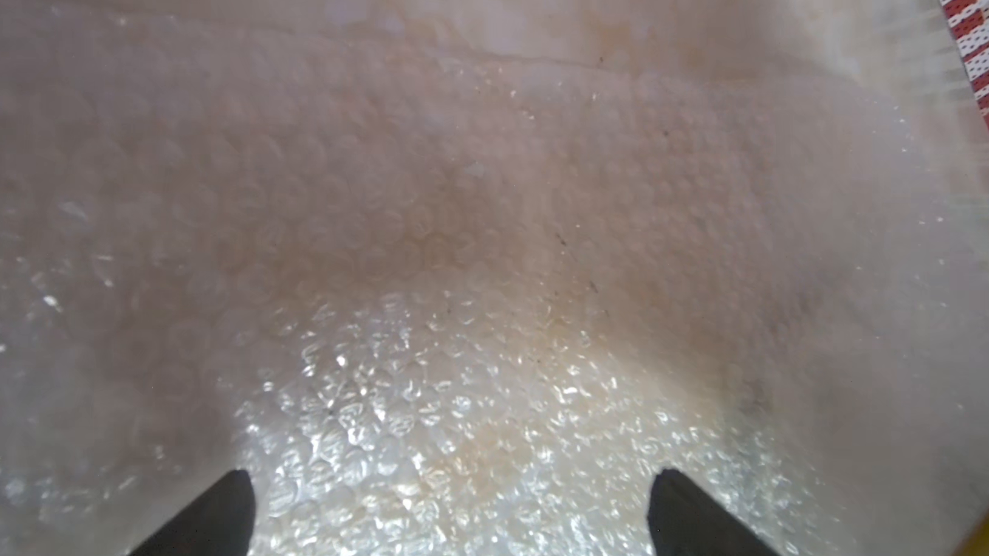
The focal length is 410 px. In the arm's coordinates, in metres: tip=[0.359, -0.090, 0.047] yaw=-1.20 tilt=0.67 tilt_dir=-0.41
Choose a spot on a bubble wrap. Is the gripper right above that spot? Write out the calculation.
Bubble wrap: at (427, 394)
Where the gripper would land: (391, 433)
Offset right in the picture ≈ 0.013 m
Offset up in the picture ≈ 0.010 m
Picture right, in the arm's axes = (cos(yaw), sin(yaw)) = (cos(-1.20), sin(-1.20)) = (0.362, -0.932)
Picture up, in the arm's axes = (-sin(yaw), cos(yaw)) = (0.932, 0.362)
Move = offset right × picture right + offset up × picture up = 0.013 × (0.362, -0.932) + 0.010 × (0.932, 0.362) = (0.014, -0.008) m
Goal = tip + move = (0.359, -0.090) + (0.014, -0.008) = (0.373, -0.098) m
Length of the move = √(0.014² + (-0.008)²) = 0.016 m
Lined up (within 0.02 m)? 0.016 < 0.02, so yes
